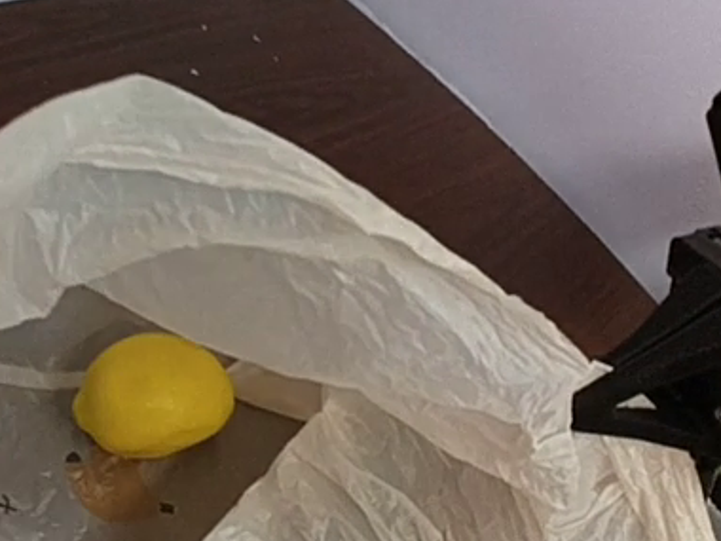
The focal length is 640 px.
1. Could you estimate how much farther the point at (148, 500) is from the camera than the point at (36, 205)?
Around 154 mm.
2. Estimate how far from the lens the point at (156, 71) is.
Around 537 mm.
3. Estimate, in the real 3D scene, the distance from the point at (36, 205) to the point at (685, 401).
Around 240 mm.
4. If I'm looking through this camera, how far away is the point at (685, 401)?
Around 229 mm.
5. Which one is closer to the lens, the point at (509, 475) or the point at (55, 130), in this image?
The point at (55, 130).
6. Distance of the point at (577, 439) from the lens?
Around 218 mm.
